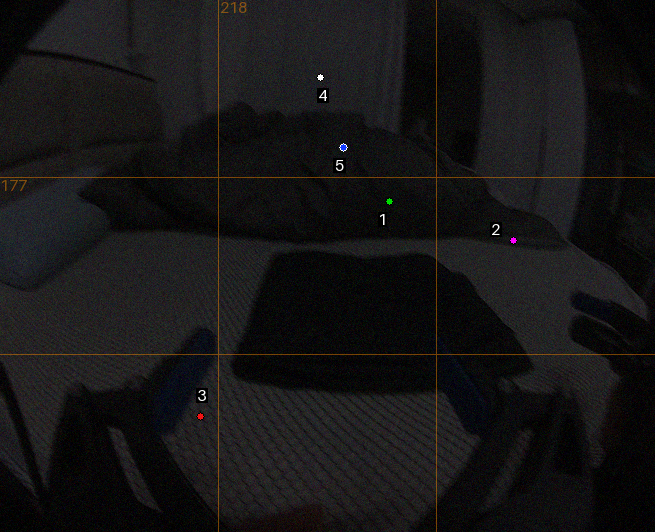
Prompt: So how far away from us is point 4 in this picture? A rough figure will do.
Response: 140 cm

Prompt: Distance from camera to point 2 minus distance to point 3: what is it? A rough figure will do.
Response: 54 cm

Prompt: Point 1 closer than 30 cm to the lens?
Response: no

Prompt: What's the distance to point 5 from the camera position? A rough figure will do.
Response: 70 cm

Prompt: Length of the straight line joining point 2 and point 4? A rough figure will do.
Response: 154 cm

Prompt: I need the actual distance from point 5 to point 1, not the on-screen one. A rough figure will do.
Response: 22 cm

